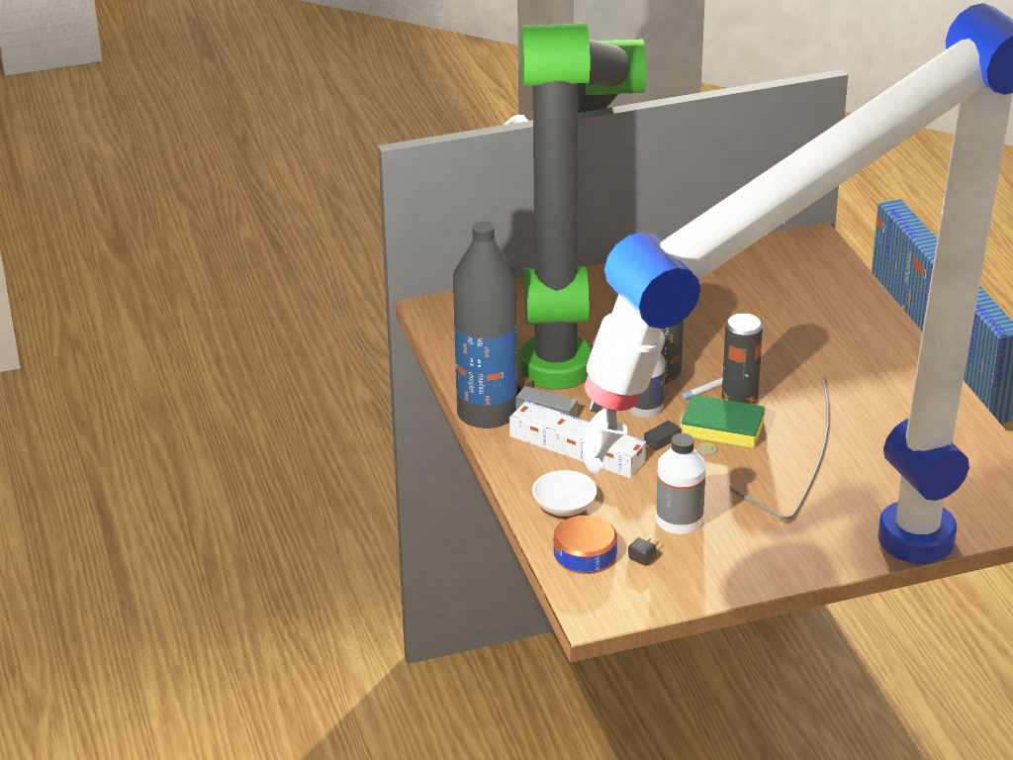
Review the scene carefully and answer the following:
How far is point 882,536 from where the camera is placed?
2.94 meters

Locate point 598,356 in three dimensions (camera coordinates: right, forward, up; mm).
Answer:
(105, 2526, 26)

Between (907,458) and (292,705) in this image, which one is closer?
(907,458)

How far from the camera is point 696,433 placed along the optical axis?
10.344ft

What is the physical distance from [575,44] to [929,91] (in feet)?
2.05

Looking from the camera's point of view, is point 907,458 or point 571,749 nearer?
point 907,458

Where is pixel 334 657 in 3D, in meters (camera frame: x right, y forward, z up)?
(-0.303, 3.913, -0.489)

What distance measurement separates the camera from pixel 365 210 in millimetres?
5167

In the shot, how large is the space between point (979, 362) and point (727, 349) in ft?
4.57

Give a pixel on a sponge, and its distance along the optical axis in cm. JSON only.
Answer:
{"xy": [723, 421], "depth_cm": 314.8}

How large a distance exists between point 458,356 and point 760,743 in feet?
3.28

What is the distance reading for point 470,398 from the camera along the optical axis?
3.16 metres

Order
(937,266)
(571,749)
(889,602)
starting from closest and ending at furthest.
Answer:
(937,266) < (571,749) < (889,602)

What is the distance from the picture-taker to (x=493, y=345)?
10.187 ft

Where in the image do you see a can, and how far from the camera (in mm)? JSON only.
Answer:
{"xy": [585, 543], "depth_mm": 2916}

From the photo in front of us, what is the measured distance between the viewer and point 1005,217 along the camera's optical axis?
510.5 centimetres

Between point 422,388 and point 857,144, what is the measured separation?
1.23 m

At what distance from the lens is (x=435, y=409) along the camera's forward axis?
3.60m

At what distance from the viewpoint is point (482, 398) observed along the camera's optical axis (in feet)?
10.35
